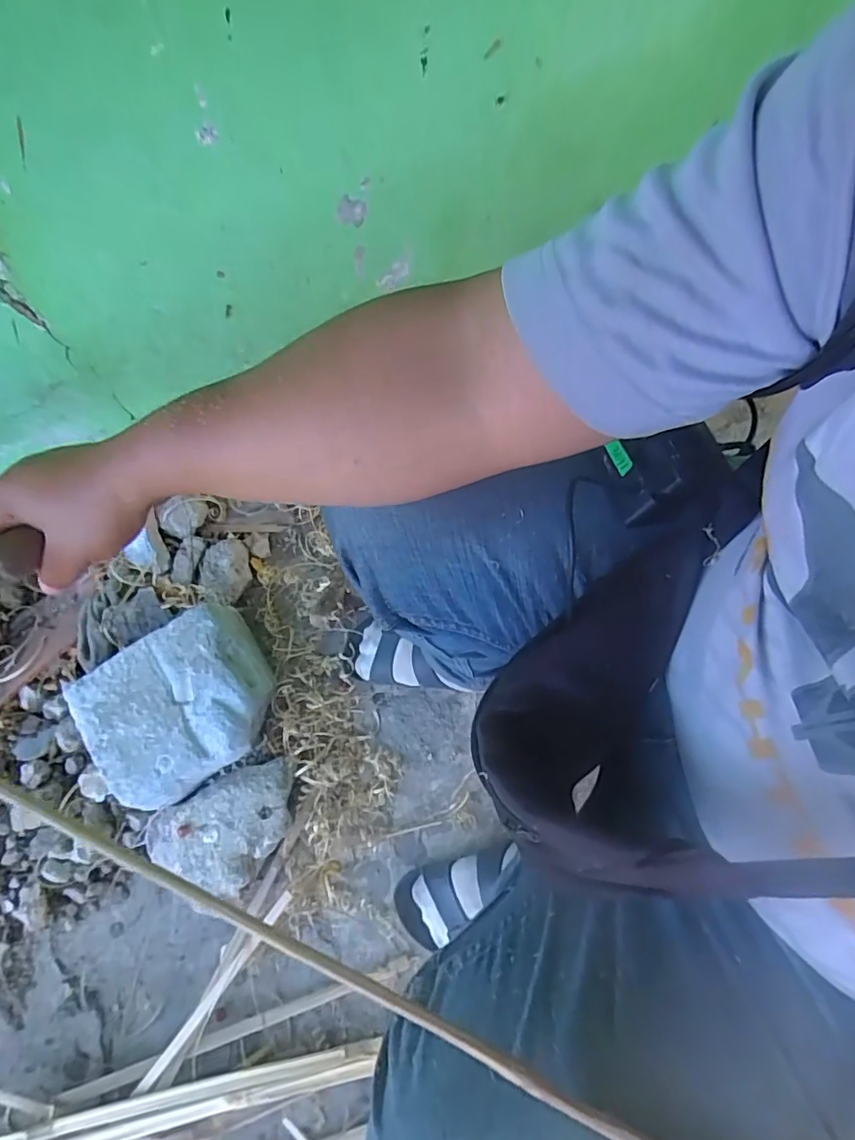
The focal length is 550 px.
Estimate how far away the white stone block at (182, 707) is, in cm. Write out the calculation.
Opposite edges: (91, 761), (264, 656)
True span: about 26.3 cm
Span in pixels = sqrt((264 - 91)^2 + (761 - 656)^2) = 202 px
Depth = focal length * true span / span in pixels = 550 * 26.3 / 202 = 71.6 cm
